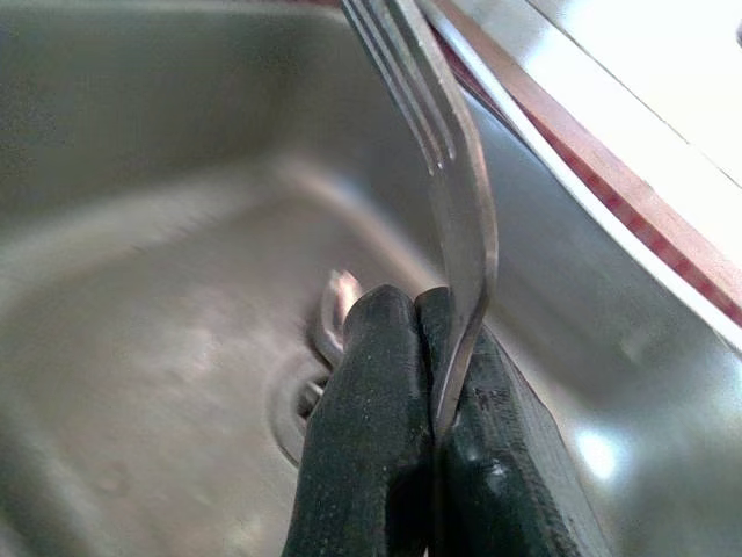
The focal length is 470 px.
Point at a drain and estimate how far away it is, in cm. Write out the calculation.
Location: (299, 385)
Endpoints: (279, 447), (311, 356)
Apparent size = √((311 − 279)² + (447 − 356)²) = 96 px
Physical size ≈ 6.2 cm
Depth = focal length × physical size / apparent size = 470 × 6.2 / 96 = 30.4 cm
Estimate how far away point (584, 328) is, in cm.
32.9
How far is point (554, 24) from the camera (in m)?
0.345
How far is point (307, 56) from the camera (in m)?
0.315
